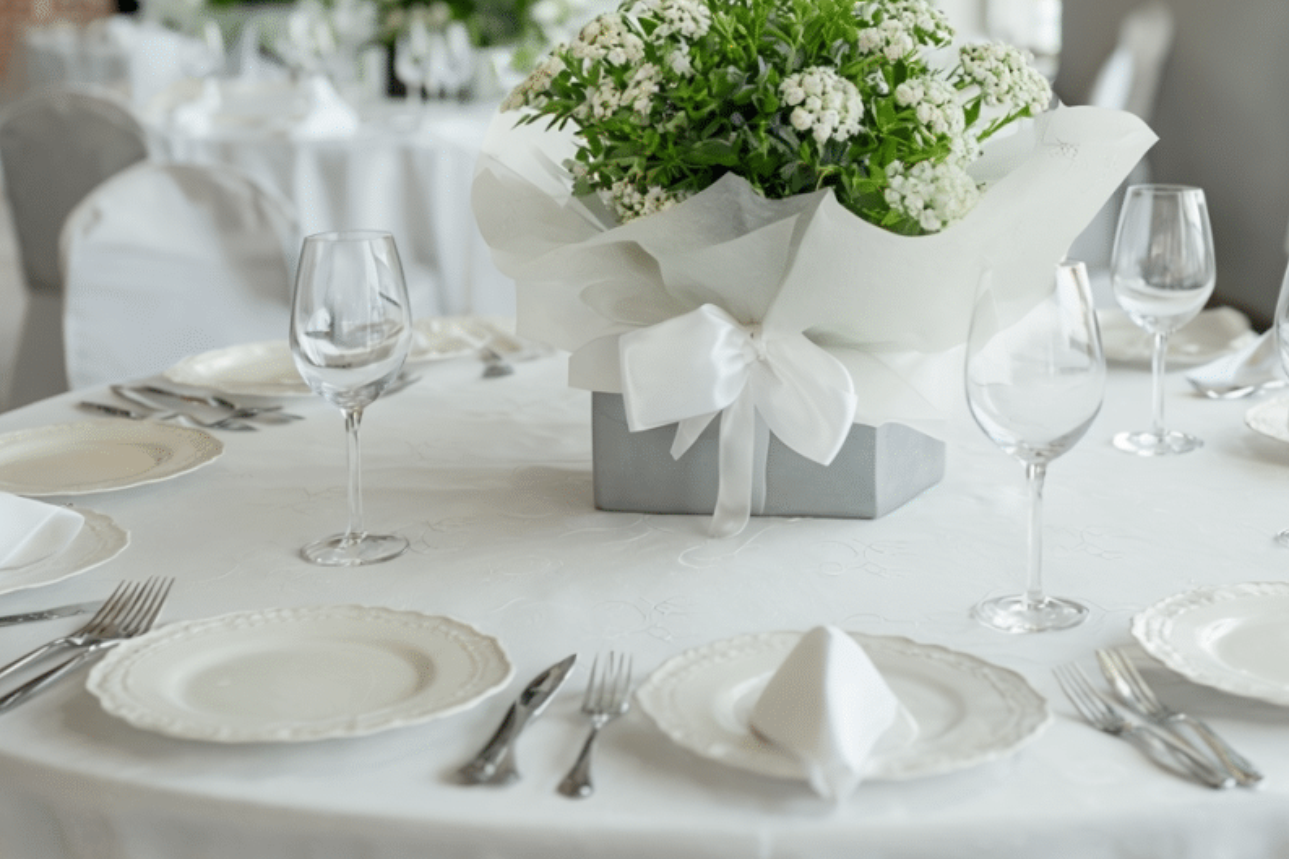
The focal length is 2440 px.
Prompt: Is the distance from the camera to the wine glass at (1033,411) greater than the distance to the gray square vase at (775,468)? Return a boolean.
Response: false

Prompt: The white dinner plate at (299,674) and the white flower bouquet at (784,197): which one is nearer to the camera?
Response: The closer one is the white dinner plate.

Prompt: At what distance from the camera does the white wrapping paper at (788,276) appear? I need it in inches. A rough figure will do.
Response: 67 in from the camera.

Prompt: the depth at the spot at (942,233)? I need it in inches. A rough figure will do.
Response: 66 in, roughly.

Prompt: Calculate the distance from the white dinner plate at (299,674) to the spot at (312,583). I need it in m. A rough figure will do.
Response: approx 0.18 m

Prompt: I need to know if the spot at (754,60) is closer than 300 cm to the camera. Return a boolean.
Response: true

